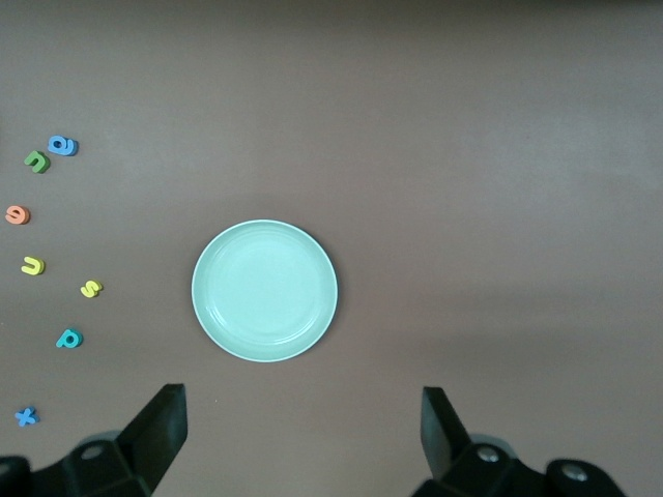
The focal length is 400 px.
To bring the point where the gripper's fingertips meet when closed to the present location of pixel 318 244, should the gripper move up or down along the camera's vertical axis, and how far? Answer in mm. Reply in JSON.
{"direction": "up", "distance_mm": 67}

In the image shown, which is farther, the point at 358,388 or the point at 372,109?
the point at 358,388

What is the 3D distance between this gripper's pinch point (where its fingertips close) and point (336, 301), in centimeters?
39.0

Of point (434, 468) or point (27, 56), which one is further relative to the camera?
point (27, 56)

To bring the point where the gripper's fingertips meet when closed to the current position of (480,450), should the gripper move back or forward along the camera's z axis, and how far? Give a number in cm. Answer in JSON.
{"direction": "back", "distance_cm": 5.8}

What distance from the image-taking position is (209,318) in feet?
1.852

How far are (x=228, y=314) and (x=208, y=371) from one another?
3.72 inches

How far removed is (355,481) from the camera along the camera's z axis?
608 mm

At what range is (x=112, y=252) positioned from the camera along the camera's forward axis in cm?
56.7

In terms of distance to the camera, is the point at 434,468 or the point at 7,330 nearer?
the point at 434,468

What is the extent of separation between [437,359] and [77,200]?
56.3cm

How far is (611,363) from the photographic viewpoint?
1.934 feet

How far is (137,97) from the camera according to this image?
0.543 meters

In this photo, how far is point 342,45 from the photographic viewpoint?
537mm

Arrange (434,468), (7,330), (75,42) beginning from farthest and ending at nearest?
1. (7,330)
2. (75,42)
3. (434,468)

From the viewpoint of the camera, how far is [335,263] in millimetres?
570

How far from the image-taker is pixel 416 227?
56.5 cm

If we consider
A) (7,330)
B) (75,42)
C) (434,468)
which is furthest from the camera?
(7,330)

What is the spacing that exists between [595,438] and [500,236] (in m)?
0.346

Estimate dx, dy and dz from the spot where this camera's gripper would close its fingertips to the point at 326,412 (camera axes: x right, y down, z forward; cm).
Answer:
(0.0, 18.2, 43.1)

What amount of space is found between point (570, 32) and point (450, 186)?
261 millimetres

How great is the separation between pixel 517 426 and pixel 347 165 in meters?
0.463

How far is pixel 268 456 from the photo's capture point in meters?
0.603

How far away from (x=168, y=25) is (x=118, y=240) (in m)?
0.302

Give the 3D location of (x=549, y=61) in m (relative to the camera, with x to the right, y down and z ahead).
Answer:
(0.294, -0.258, 0.542)

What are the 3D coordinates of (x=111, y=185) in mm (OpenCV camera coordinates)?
(-311, -90, 556)

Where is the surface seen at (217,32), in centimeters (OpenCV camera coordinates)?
(-15.7, -29.2, 53.4)
